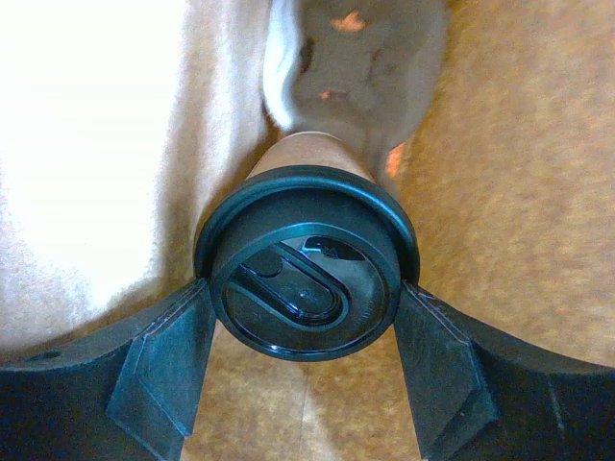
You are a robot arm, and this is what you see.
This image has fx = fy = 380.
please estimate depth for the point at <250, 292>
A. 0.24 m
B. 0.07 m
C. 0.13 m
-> C
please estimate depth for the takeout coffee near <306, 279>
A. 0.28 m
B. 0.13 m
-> B
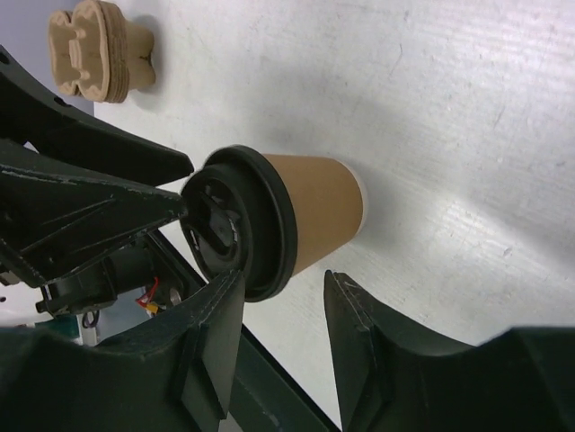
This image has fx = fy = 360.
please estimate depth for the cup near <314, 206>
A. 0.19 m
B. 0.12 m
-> A
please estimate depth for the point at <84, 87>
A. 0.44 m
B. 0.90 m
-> A
